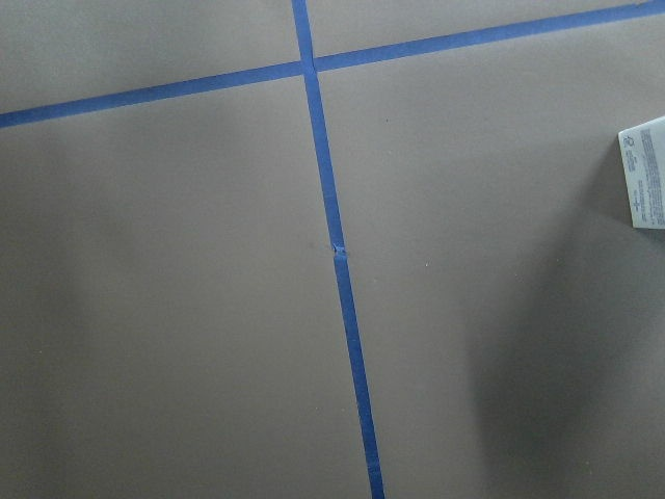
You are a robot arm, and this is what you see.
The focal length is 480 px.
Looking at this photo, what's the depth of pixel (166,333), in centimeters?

36.0 centimeters

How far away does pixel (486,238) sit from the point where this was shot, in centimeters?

34.9 centimeters

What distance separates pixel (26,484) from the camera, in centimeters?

37.1 centimeters

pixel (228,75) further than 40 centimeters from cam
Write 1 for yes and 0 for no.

0

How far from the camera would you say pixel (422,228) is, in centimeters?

34.9 centimeters

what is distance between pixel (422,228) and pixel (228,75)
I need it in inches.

6.9 inches

